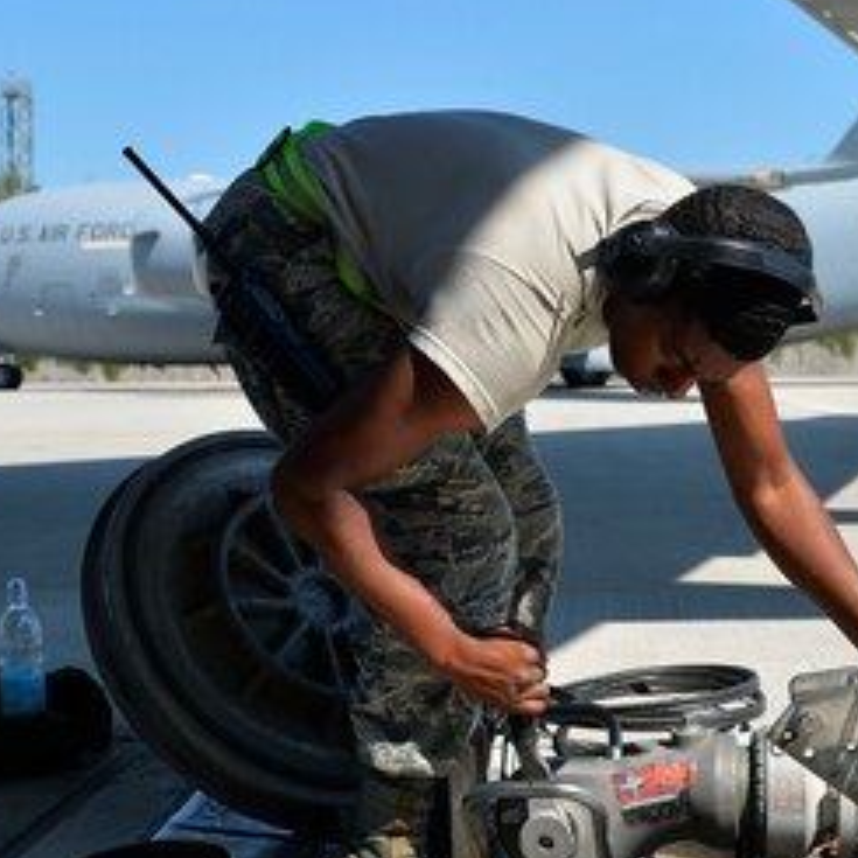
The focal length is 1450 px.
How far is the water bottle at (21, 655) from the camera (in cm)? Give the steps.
Edges: (15, 576), (23, 716)
Physical span: about 36.8 cm
Span in the image = sqrt((23 - 15)^2 + (716 - 576)^2) = 140 px
Distance = focal length * physical span / span in the image = 1450 * 36.8 / 140 = 381.1 cm
